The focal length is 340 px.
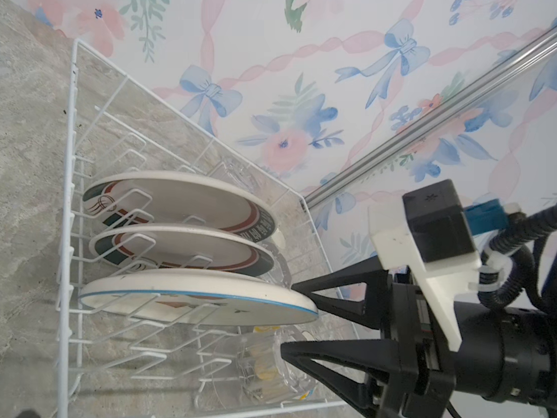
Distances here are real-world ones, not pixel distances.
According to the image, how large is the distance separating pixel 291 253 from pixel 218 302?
537 millimetres

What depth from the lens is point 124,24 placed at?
51.8 centimetres

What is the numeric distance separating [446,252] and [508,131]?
0.83 meters

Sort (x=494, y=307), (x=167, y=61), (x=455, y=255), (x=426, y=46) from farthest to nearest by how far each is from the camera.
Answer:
1. (x=426, y=46)
2. (x=167, y=61)
3. (x=494, y=307)
4. (x=455, y=255)

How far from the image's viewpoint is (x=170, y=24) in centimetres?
55.1

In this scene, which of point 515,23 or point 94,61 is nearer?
point 94,61

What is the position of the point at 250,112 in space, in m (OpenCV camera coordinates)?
(-0.069, -0.195, 0.759)

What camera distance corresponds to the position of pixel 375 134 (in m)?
0.97

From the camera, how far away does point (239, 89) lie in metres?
0.70

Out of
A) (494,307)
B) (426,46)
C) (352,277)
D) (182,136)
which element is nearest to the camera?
(494,307)

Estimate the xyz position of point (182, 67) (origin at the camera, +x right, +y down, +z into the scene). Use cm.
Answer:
(-18.1, -24.3, 61.5)

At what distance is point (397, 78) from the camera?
2.783 feet

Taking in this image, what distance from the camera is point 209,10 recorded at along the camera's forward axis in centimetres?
56.2

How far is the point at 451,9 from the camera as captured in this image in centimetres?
75.4

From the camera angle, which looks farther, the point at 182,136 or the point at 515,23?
the point at 515,23

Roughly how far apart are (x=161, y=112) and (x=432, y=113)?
0.69 m

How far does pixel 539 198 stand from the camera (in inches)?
32.50

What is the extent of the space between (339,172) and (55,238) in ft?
2.80

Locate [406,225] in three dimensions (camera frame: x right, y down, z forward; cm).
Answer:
(6.5, 0.9, 19.9)

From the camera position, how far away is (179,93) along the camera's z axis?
25.52 inches

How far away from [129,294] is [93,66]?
0.45 meters

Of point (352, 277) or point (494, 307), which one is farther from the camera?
point (352, 277)

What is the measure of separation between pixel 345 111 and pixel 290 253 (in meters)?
0.35
